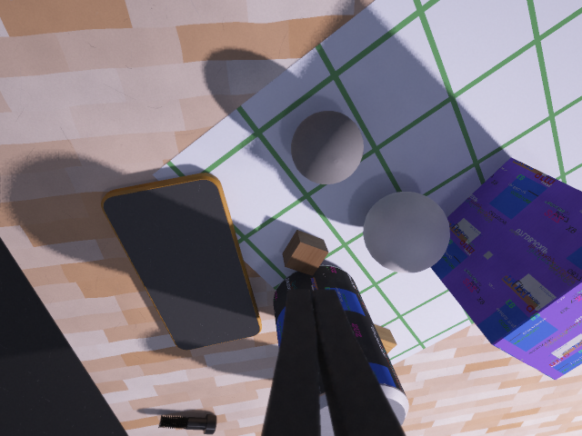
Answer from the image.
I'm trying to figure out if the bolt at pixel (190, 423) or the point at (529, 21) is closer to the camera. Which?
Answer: the point at (529, 21)
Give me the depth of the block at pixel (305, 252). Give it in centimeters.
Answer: approx. 23.4 cm
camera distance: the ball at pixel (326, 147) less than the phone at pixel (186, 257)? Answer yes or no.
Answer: yes
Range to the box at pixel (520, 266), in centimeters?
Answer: approx. 19.4 cm
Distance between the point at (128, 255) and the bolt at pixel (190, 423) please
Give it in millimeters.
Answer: approx. 224 mm
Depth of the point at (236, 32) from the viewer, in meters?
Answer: approx. 0.171 m
